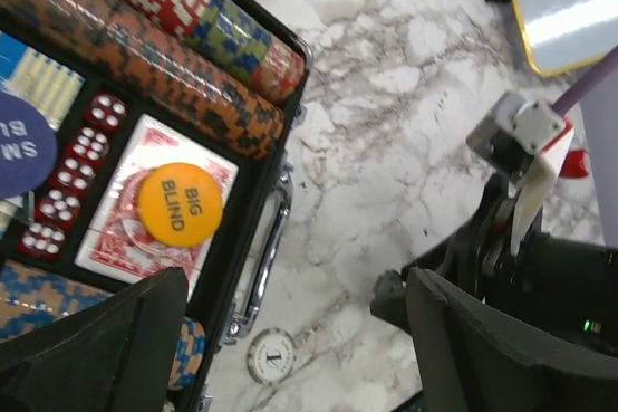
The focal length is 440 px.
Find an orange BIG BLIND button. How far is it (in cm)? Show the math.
Location: (181, 206)
Endpoints: (138, 205), (222, 205)
Size in the image = 222 - 138 = 84 px
Actual size ~ 4.7 cm
Depth = focal length * actual size / size in the image = 440 * 4.7 / 84 = 24.6 cm
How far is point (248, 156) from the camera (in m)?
0.279
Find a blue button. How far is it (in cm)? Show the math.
Location: (5, 140)
Endpoints: (5, 93), (5, 198)
Size in the image = 198 - 93 = 105 px
Actual size ~ 4.7 cm
Depth = focal length * actual size / size in the image = 440 * 4.7 / 105 = 19.7 cm
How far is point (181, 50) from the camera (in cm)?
23.9
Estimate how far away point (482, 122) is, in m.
0.229
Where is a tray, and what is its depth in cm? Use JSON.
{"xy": [262, 179], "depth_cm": 27.2}
